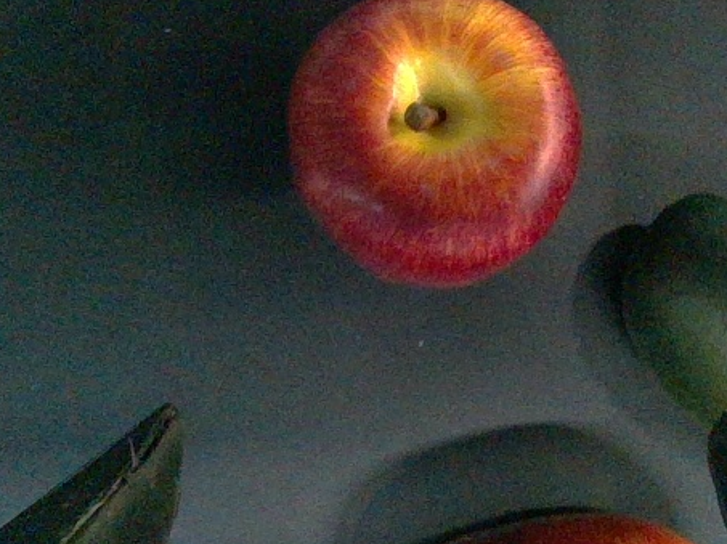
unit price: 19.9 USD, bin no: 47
<question>how far away is the apple @ 434,132 from the camera in this shot</question>
<answer>About 16 cm from the camera.</answer>
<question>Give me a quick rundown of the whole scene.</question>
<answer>A red and yellow apple sits stem-up on a plain dark grey surface. A green rounded object is cut off at the right edge, a reddish-orange one is at the bottom, and a dark pointed piece is in the lower left. Soft shadows fall around the objects.</answer>
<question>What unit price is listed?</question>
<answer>19.9 USD</answer>
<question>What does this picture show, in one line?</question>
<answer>A close overhead view of a red-yellow apple on a grey surface, with parts of other objects at the frame edges.</answer>
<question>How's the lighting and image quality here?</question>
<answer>It's dim and grainy, with the upper left especially dark.</answer>
